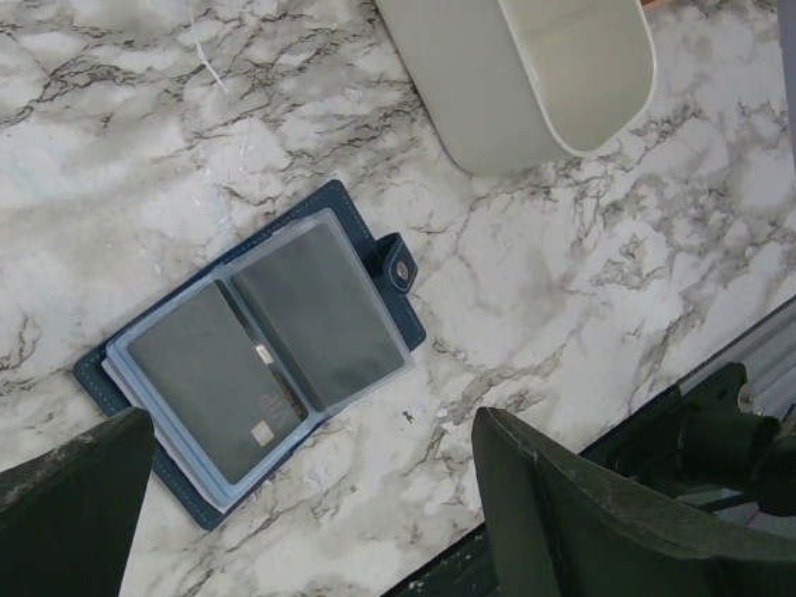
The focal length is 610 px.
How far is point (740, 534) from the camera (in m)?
0.073
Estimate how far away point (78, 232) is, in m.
0.260
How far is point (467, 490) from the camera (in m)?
0.390
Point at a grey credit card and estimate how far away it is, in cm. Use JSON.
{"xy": [236, 408], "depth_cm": 29.1}
